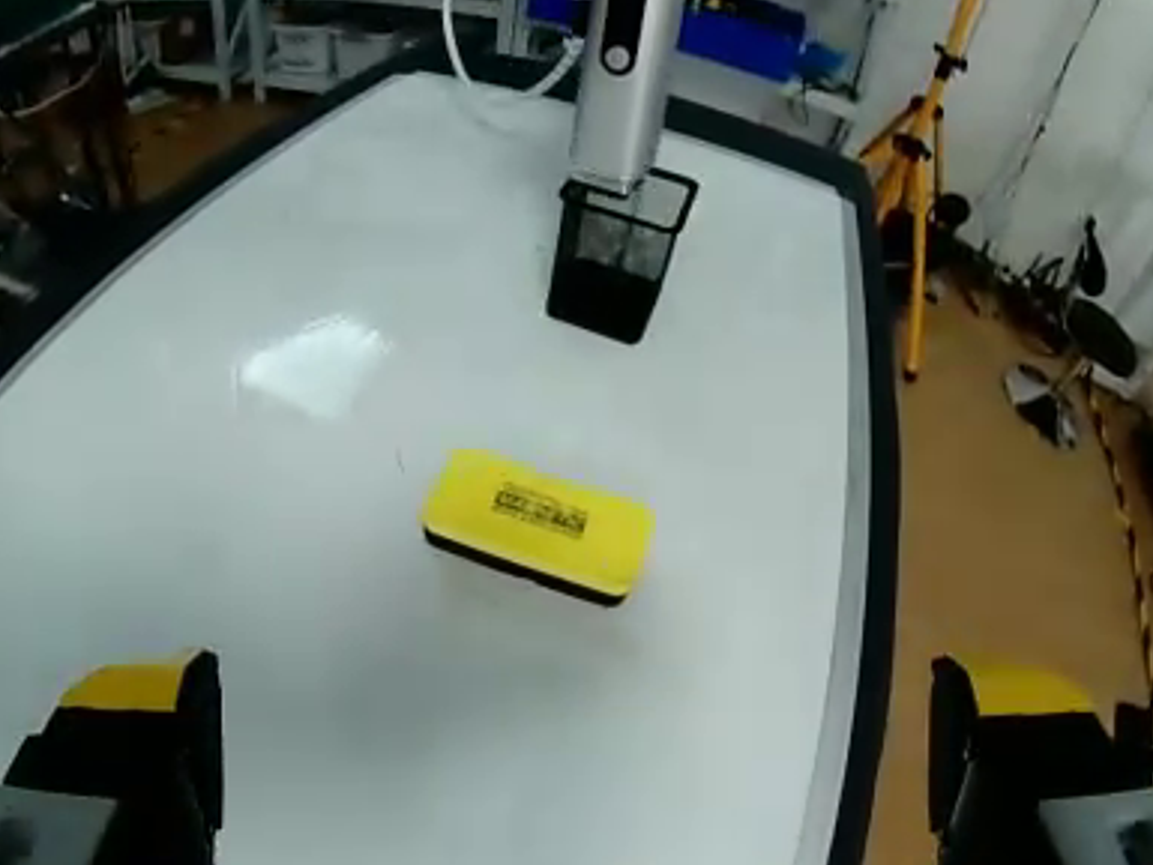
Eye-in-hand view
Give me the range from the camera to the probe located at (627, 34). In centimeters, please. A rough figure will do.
30cm
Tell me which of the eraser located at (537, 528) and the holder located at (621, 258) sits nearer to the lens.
the eraser
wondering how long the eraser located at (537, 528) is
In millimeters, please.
110mm
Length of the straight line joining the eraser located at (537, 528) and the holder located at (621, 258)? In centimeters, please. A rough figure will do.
18cm
